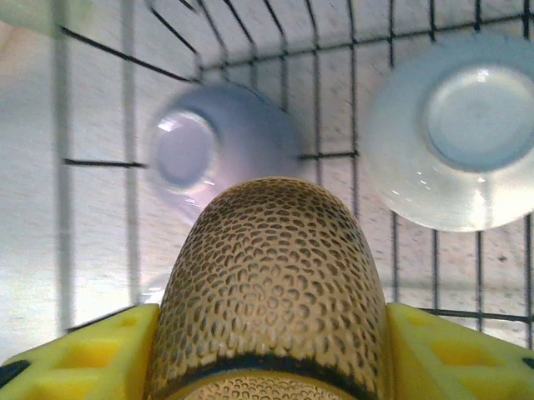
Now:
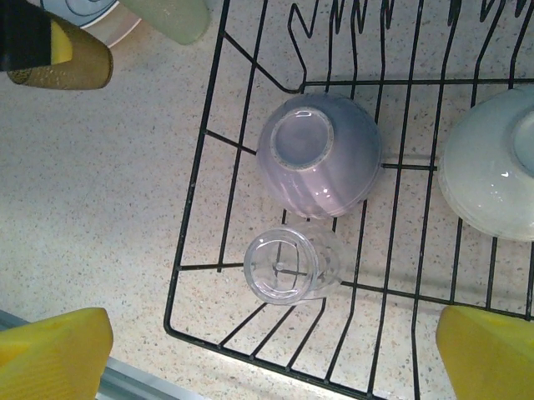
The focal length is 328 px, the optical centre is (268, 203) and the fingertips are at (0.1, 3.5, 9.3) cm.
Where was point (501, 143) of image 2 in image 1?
[414, 126]
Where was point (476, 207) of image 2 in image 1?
[403, 201]
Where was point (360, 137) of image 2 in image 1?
[253, 137]
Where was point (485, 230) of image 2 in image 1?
[419, 225]
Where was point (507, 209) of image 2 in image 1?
[435, 206]
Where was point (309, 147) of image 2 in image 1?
[193, 163]
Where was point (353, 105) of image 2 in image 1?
[248, 93]
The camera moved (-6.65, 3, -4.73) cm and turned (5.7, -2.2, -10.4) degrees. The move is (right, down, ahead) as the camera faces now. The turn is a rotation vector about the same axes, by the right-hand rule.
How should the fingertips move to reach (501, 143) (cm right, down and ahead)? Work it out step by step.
In image 1: (414, 126)
Lens distortion: small
Corrected for the turn = (414, 126) rotated by (-5.7, 2.2, 10.4) degrees = (436, 187)
Shift in x = 436 − 501 = -65 px
Pixels from centre = 436 − 268 = 168 px
Depth = (focal length × move right − pixels from centre × move ahead) ÷ shift = (328 × (-6.65) − 168 × (-4.73)) ÷ (-65) = (-2181.2 − (-794.64)) ÷ (-65) = -1386.56 ÷ (-65) = 21.3 cm
Right of the camera ≈ 15.4 cm
Down from the camera ≈ -3.9 cm
From the fingertips = (right, down, depth) − fingertips = (15.4, -3.9, 21.3) − (0.1, 3.5, 9.3) = (15.3, -7.4, 12.0) cm
Between the fingers? no
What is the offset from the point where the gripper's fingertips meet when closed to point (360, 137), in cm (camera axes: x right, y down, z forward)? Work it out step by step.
In image 1: (253, 137)
Lens distortion: small
Corrected for the turn = (253, 137) rotated by (-5.7, 2.2, 10.4) degrees = (275, 170)
Shift in x = 275 − 360 = -85 px
Pixels from centre = 275 − 268 = 7 px
Depth = (focal length × move right − pixels from centre × move ahead) ÷ shift = (328 × (-6.65) − 7 × (-4.73)) ÷ (-85) = (-2181.2 − (-33.11)) ÷ (-85) = -2148.09 ÷ (-85) = 25.3 cm
Right of the camera = (x − centre x) × depth ÷ focal length = (360 − 268) × 25.3 ÷ 328 = 7.1 cm
Down from the camera = (y − centre y) × depth ÷ focal length = (137 − 203) × 25.3 ÷ 328 = -5.1 cm
From the fingertips = (right, down, depth) − fingertips = (7.1, -5.1, 25.3) − (0.1, 3.5, 9.3) = (7.0, -8.6, 16.0) cm
Between the fingers? no
